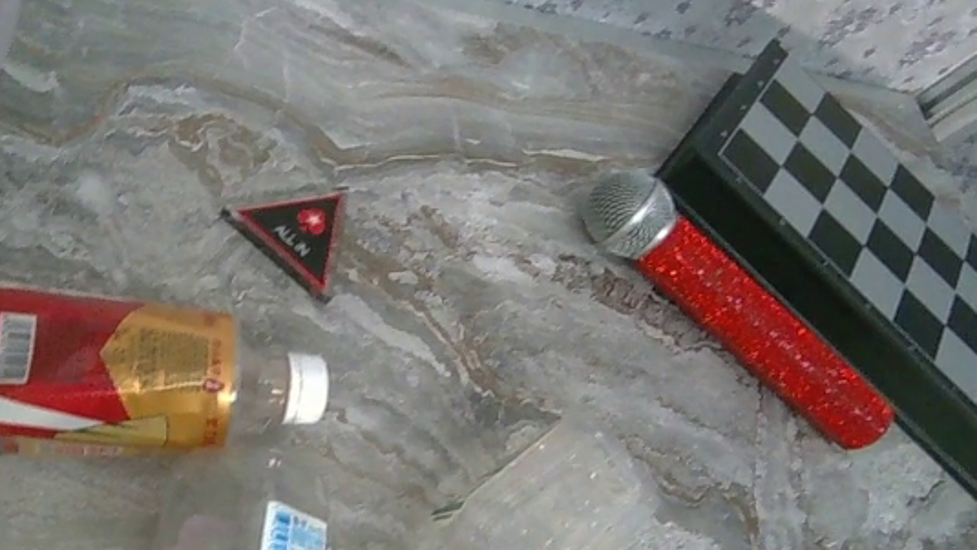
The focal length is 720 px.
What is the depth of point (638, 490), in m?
0.32
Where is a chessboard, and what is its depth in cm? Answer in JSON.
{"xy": [868, 205], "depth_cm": 51.0}
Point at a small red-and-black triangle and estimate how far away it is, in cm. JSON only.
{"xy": [293, 232], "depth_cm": 36.1}
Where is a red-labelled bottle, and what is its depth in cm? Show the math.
Pixel: (101, 379)
Endpoints: (138, 449), (152, 304)
Size in pixels = sqrt((152 - 138)^2 + (449 - 304)^2) = 146 px
True size ≈ 5.4 cm
Distance = focal length * true size / size in pixels = 720 * 5.4 / 146 = 26.6 cm
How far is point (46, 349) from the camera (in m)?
0.25
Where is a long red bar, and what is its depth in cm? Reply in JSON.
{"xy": [758, 326], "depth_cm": 42.8}
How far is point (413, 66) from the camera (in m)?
0.45
